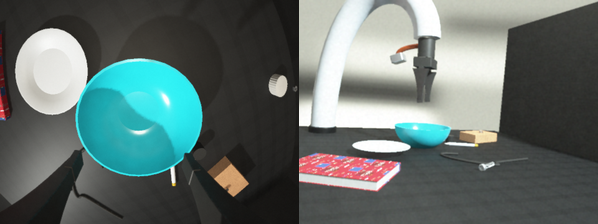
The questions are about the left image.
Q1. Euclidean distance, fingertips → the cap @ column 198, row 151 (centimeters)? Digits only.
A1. 17.0

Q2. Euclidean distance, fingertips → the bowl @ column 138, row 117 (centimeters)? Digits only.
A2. 12.9

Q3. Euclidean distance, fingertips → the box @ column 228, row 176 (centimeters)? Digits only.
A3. 26.2

